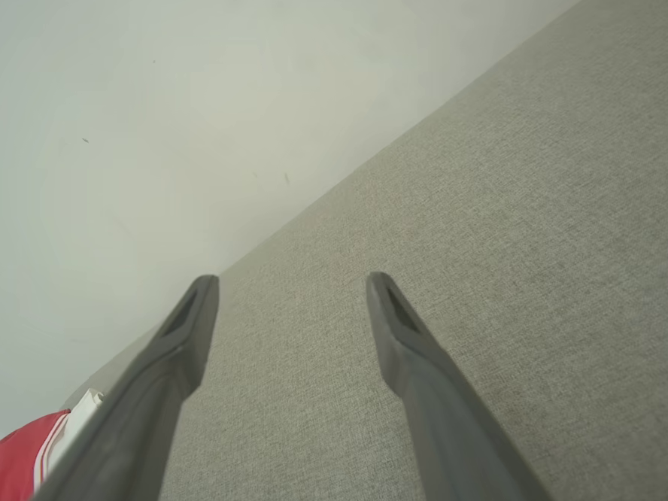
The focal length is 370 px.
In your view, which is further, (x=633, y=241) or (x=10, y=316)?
(x=10, y=316)

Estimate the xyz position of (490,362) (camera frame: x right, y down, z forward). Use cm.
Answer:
(7.3, 5.2, 17.3)

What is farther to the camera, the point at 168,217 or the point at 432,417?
the point at 168,217

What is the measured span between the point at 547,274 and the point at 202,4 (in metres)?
0.512

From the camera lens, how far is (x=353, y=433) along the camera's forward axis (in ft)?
0.623

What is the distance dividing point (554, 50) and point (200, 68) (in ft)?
1.372

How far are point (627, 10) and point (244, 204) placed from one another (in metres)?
0.501

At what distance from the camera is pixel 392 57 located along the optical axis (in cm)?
51.6

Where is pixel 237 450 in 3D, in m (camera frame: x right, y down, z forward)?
(-0.064, 0.133, 0.231)

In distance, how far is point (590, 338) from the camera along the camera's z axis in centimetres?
15.5

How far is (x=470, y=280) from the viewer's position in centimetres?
20.9

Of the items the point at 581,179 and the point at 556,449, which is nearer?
the point at 556,449

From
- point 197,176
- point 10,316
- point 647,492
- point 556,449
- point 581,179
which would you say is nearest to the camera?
point 647,492

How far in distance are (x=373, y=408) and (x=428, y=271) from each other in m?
0.090

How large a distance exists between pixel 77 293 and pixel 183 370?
760 mm

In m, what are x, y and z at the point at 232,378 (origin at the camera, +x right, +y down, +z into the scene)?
(-0.082, 0.104, 0.286)

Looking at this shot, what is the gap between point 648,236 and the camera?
0.168m

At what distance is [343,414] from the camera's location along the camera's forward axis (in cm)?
20.1

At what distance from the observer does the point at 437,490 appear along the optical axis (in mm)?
63

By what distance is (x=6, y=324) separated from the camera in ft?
2.302

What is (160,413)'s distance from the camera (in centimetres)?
6.8

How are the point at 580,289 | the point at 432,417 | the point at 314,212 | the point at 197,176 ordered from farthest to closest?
the point at 197,176
the point at 314,212
the point at 580,289
the point at 432,417

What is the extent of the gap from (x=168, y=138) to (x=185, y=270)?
23.8 cm
